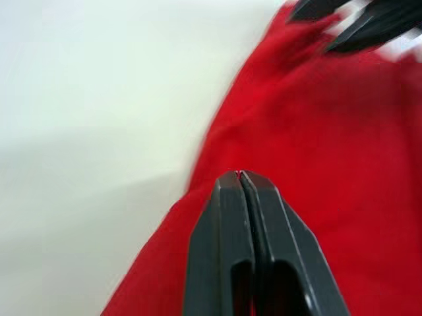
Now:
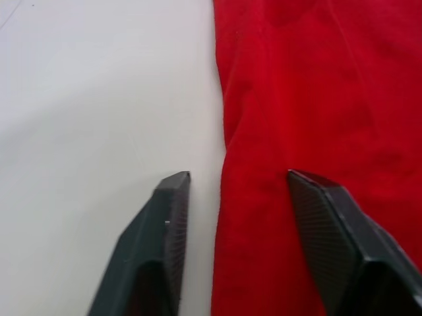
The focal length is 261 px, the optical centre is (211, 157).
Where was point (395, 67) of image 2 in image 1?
[267, 122]
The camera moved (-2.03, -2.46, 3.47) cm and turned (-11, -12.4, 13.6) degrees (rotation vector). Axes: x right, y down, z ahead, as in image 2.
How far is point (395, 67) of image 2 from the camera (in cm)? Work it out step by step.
Same point in image 1: (267, 122)
Lens distortion: small
Corrected for the turn = (267, 122) rotated by (11, 12.4, -13.6) degrees = (317, 43)
Parallax in x = 317 - 395 = -78 px
Pixels from centre = 317 - 211 = 106 px
Depth = (focal length · move right - pixels from centre · move ahead) / parallax = (261 · (-2.03) - 106 · 3.47) / (-78) = (-529.83 - 367.82) / (-78) = -897.65 / (-78) = 11.5 cm
